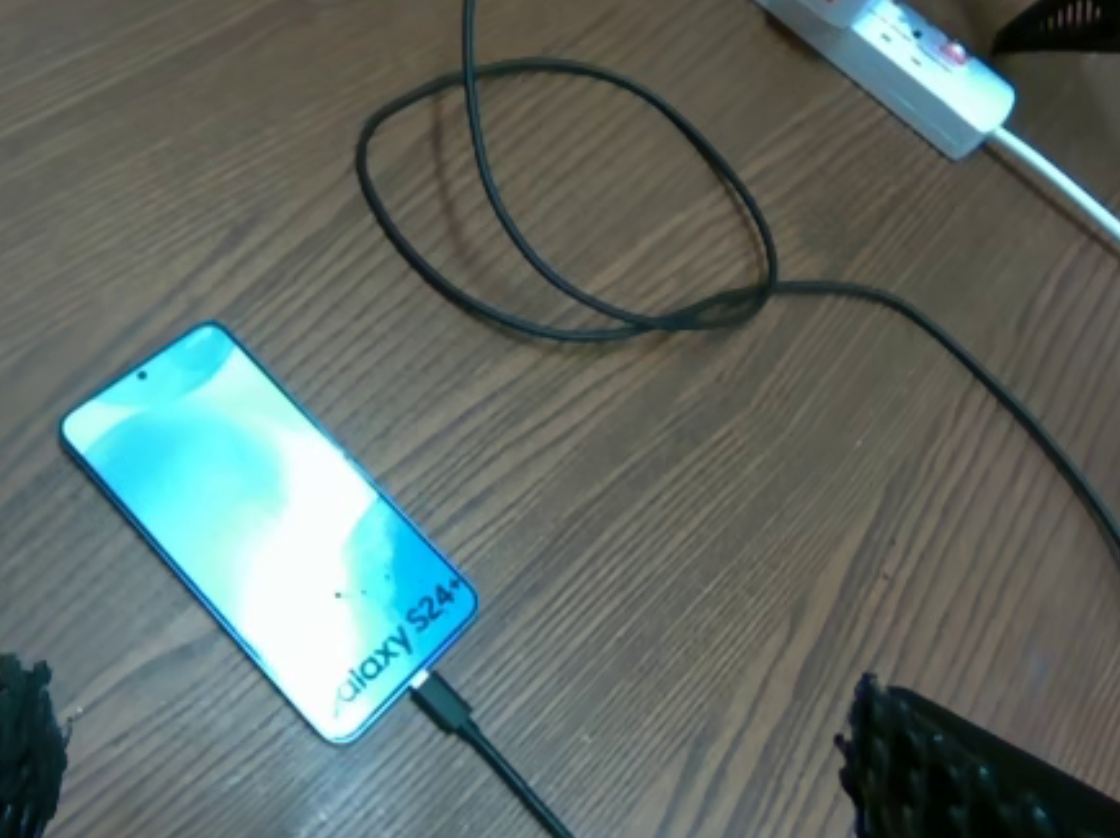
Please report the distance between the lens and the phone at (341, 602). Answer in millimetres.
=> 302mm
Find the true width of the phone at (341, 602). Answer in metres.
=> 0.074m
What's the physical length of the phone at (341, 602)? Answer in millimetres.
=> 157mm
